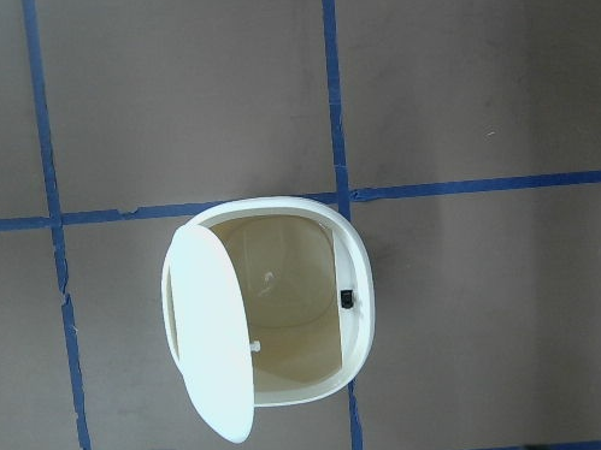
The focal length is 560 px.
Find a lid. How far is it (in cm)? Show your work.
Position in the image: (212, 333)
Edges: (198, 225), (225, 438)
Apparent span = sqrt((225 - 198)^2 + (438 - 225)^2) = 215 px
True span: about 12.5 cm
Distance from the camera = focal length * true span / apparent span = 560 * 12.5 / 215 = 32.6 cm
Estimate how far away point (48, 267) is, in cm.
47.8
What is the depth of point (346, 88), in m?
0.458
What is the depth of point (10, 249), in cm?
47.5
